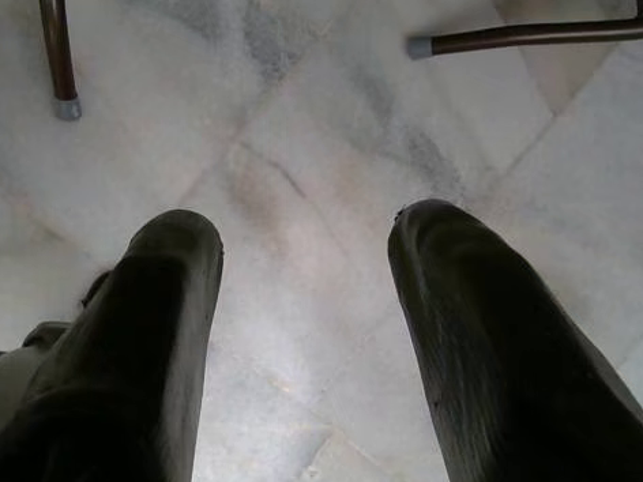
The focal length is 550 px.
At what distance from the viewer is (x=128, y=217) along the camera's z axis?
614mm

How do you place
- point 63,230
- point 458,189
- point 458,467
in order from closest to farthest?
1. point 458,467
2. point 63,230
3. point 458,189

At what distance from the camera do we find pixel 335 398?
690 millimetres

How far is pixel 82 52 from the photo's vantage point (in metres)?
0.598

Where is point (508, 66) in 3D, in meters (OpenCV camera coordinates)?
(0.245, -0.230, 0.756)

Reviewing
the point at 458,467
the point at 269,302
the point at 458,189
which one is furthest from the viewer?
the point at 458,189

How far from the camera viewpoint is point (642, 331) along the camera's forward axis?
33.60 inches

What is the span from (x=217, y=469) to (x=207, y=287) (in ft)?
2.085

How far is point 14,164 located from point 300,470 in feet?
1.614

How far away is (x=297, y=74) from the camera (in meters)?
0.666

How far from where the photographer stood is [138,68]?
2.019ft

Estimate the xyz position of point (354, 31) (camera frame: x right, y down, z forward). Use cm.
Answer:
(3.9, -25.3, 68.5)

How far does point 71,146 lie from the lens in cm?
59.7

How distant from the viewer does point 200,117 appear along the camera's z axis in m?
0.635

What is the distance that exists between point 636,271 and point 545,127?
26.5cm

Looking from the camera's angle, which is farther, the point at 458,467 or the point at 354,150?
the point at 354,150

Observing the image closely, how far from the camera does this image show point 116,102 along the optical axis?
2.001ft

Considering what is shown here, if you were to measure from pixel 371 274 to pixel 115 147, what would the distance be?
339 mm

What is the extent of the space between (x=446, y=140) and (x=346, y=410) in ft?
1.205

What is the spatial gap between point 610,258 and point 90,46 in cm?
74.7

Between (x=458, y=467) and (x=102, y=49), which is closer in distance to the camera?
(x=458, y=467)

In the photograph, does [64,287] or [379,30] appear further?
[379,30]

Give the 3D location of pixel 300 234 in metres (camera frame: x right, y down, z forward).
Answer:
(-0.027, -0.007, 0.671)
